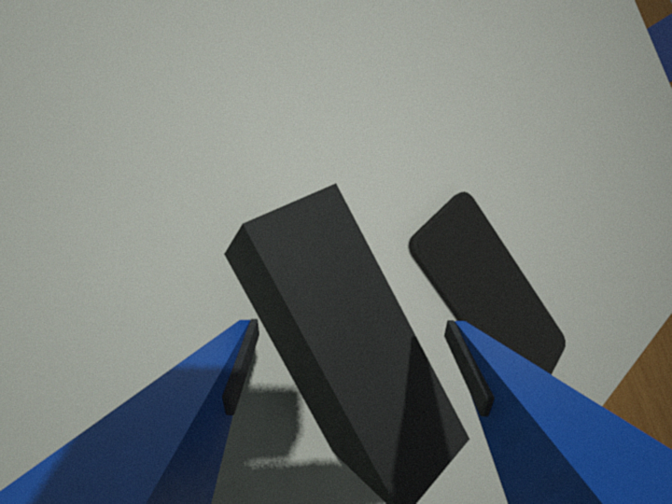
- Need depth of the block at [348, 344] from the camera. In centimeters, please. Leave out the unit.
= 11.9
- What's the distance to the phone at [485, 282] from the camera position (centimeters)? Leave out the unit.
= 23.4
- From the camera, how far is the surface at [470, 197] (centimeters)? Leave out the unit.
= 24.3
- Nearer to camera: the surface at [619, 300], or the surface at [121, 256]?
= surface at [121, 256]
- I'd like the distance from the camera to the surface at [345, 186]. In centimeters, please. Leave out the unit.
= 20.6
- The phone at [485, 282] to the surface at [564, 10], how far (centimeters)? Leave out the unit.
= 39.2
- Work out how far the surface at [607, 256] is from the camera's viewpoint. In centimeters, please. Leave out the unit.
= 32.8
